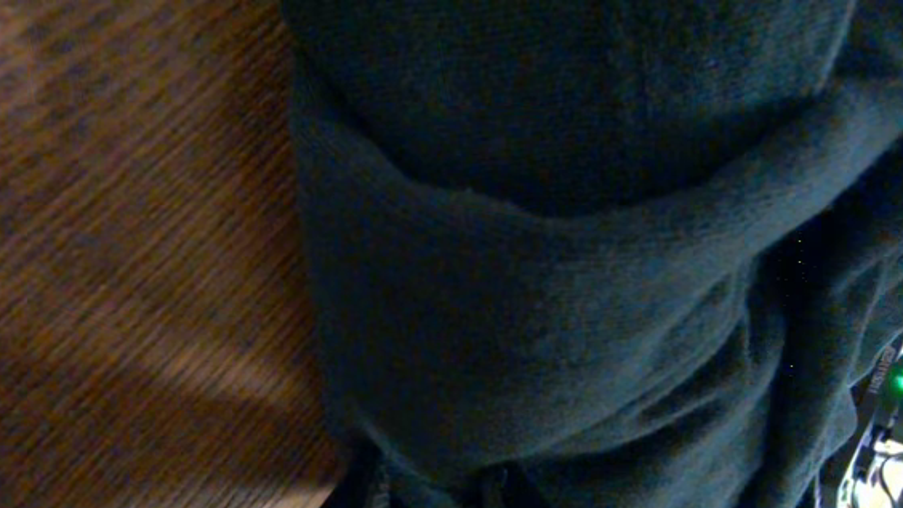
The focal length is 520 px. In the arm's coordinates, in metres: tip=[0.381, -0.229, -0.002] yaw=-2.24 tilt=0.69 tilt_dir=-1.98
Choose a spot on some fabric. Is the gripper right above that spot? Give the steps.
Fabric: pixel (623, 205)
Going straight down, the gripper lands at: (433, 473)
Offset right in the picture ≈ 0.012 m
Offset up in the picture ≈ 0.051 m
Picture right, in the arm's axes = (cos(yaw), sin(yaw)) = (cos(-2.24), sin(-2.24)) = (-0.620, -0.784)
Picture up, in the arm's axes = (-sin(yaw), cos(yaw)) = (0.784, -0.620)
Move = offset right * picture right + offset up * picture up = 0.012 * (-0.620, -0.784) + 0.051 * (0.784, -0.620) = (0.033, -0.041) m
Goal = tip + move = (0.381, -0.229) + (0.033, -0.041) = (0.414, -0.270) m
Length of the move = sqrt(0.033^2 + (-0.041)^2) = 0.053 m
Lined up (within 0.02 m)? 0.053 >= 0.02, so no
